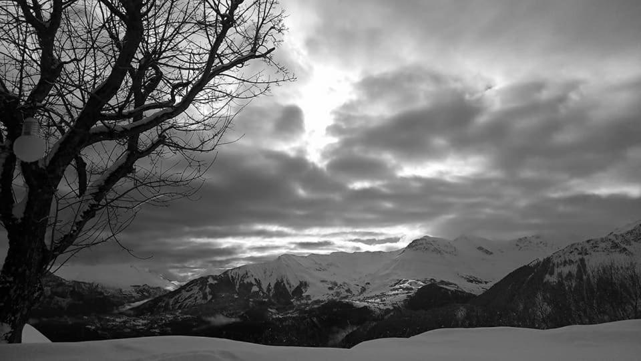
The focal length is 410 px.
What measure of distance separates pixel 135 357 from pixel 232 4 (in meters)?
4.57

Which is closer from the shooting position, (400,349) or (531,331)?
(400,349)

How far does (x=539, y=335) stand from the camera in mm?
6570

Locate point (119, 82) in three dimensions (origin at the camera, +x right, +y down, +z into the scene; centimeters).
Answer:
(-254, -124, 515)

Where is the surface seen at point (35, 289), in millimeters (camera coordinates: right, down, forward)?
(-3539, 1357, 5066)

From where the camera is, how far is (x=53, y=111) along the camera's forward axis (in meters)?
4.68

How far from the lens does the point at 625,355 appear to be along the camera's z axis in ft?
16.1

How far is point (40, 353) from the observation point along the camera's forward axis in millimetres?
4496

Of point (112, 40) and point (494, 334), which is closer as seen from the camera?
point (112, 40)

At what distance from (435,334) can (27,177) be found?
6803mm

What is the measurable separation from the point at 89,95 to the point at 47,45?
0.75m

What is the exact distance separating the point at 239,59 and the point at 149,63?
124 cm

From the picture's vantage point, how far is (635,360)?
15.3 feet

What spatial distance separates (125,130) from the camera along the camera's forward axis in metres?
5.45

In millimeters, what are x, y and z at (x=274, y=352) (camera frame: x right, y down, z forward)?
(-561, 2110, 5004)

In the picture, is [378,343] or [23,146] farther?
[378,343]

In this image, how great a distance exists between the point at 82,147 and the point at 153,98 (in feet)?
4.94

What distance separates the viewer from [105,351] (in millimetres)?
4777

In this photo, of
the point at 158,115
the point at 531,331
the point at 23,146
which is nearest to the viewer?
the point at 23,146

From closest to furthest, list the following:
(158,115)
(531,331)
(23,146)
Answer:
(23,146), (158,115), (531,331)

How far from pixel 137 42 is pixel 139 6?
0.48 metres

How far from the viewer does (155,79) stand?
650cm

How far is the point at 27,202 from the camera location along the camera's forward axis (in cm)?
495
